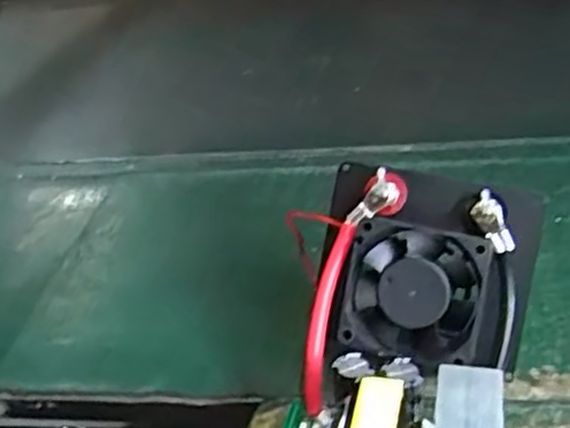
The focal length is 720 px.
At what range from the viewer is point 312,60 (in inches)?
56.11

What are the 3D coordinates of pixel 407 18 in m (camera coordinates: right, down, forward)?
(0.229, -0.365, 1.351)

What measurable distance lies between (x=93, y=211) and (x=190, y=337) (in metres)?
0.175

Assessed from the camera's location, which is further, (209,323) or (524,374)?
(209,323)

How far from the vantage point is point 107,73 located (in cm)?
147.2

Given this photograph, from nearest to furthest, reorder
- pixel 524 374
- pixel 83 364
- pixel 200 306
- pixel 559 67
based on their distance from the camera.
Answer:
1. pixel 524 374
2. pixel 83 364
3. pixel 200 306
4. pixel 559 67

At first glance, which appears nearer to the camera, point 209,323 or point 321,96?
point 209,323

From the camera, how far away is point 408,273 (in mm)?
324

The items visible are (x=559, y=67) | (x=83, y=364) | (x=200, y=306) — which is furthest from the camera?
(x=559, y=67)

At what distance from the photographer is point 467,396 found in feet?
0.860

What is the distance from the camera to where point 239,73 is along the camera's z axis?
1.475 meters

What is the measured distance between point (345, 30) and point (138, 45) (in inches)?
16.37

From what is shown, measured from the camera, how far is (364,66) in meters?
1.384

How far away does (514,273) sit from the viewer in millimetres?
322

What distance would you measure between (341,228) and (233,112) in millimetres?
1210

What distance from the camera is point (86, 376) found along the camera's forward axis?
39.4 cm

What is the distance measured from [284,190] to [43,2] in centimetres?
112.1

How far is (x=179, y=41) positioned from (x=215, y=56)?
7.8 cm

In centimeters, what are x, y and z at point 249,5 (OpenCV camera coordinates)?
(-6.8, -40.3, 138.4)

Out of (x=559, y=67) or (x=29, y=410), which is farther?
(x=559, y=67)

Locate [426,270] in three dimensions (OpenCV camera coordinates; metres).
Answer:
(0.063, 0.025, 0.322)

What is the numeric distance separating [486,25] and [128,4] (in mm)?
697

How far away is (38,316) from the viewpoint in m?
0.442
